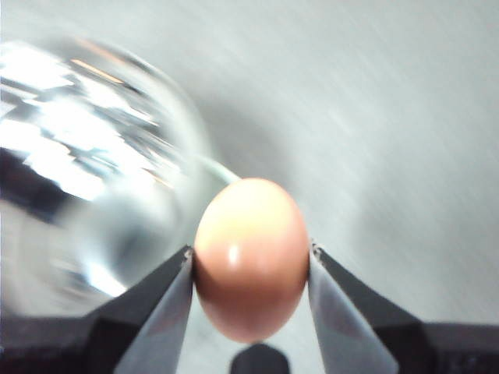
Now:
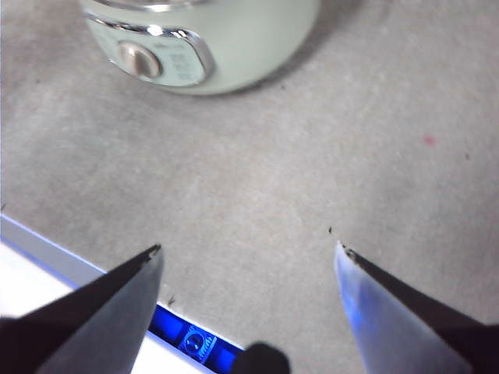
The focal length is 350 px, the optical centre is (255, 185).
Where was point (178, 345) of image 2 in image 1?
out of view
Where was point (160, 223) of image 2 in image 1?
out of view
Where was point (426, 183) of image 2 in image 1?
out of view
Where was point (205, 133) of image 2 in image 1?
out of view
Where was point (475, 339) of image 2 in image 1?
on the gripper
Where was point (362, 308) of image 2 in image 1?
on the gripper
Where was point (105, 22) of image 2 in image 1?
out of view
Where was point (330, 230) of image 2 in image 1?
out of view
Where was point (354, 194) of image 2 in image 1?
out of view
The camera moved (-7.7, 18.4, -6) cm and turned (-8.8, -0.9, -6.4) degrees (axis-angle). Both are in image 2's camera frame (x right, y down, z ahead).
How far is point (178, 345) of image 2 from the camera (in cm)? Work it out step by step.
Same point in image 1: out of view, so can't triangulate
Depth: about 31.3 cm
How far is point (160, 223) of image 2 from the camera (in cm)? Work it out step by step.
Same point in image 1: out of view, so can't triangulate
Depth: about 35.2 cm
